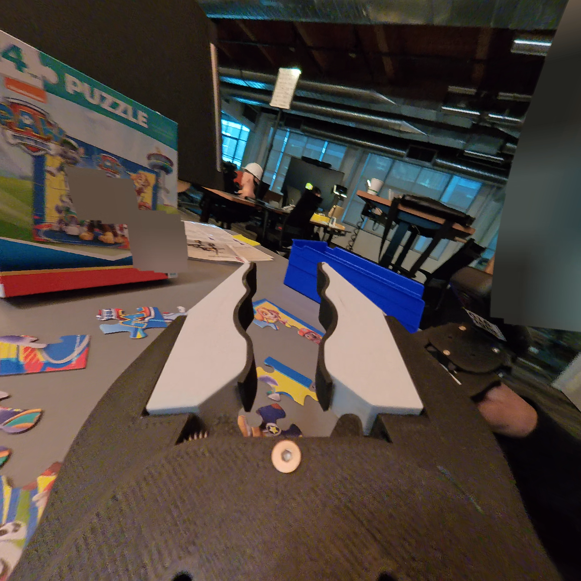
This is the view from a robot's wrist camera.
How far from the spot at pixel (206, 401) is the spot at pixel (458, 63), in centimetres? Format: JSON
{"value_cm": 481.2}

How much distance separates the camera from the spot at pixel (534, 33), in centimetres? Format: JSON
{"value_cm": 195.2}

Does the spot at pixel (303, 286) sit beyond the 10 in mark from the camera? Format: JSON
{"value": true}

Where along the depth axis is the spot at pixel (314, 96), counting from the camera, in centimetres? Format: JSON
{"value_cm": 479.6}

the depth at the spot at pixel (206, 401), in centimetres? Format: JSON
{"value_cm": 6.4}

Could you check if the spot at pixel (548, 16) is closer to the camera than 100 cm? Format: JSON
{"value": false}

